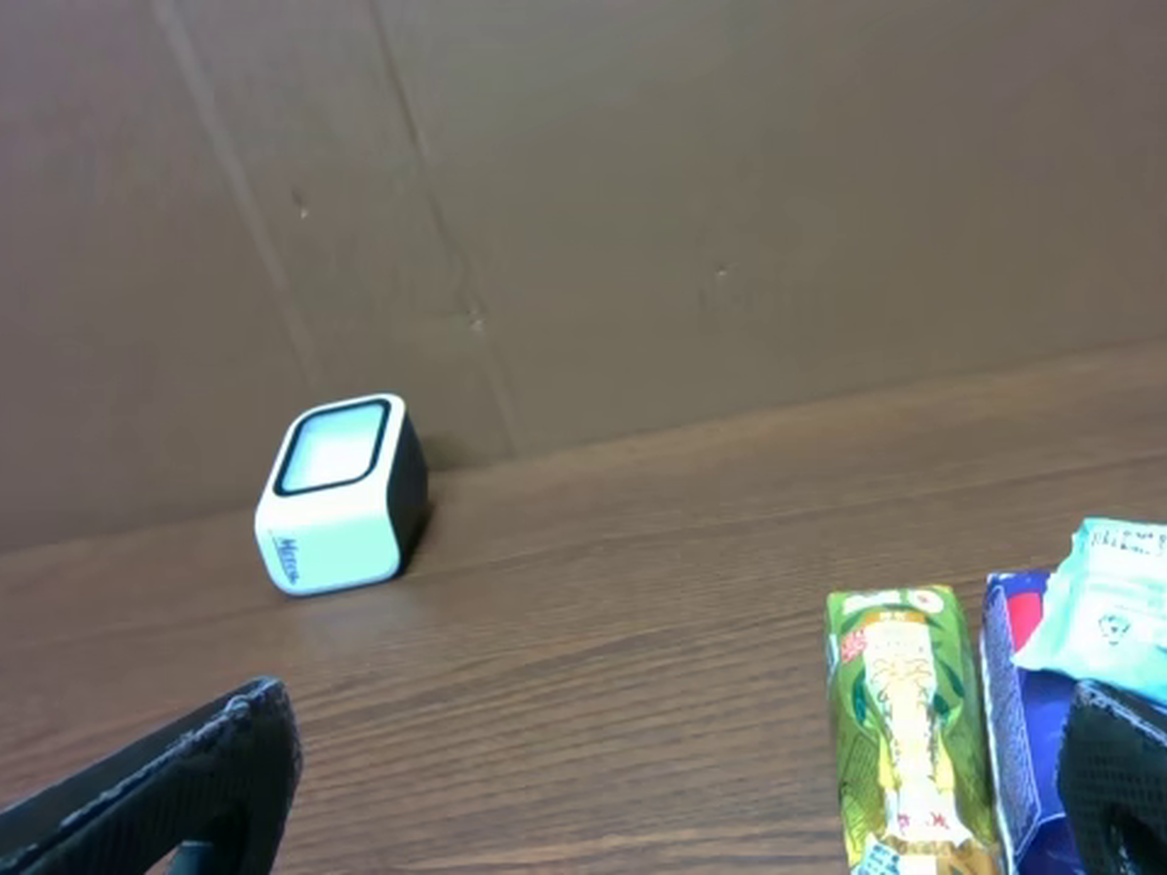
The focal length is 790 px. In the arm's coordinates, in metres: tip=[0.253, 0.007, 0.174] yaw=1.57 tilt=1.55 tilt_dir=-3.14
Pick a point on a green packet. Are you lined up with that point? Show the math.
Green packet: at (905, 701)
Going straight down, the gripper lands: below the picture
Offset right in the picture ≈ 0.052 m
Offset up in the picture ≈ 0.138 m
Picture right, in the arm's axes = (cos(yaw), sin(yaw)) = (cos(1.57), sin(1.57)) = (0.001, 1.000)
Picture up, in the arm's axes = (-sin(yaw), cos(yaw)) = (-1.000, 0.001)
Move = offset right × picture right + offset up × picture up = 0.052 × (0.001, 1.000) + 0.138 × (-1.000, 0.001) = (-0.138, 0.052) m
Goal = tip + move = (0.253, 0.007) + (-0.138, 0.052) = (0.115, 0.059) m
Distance to move = √((-0.138)² + 0.052²) = 0.147 m
Lined up (within 0.02 m)? 0.147 ≥ 0.02, so no
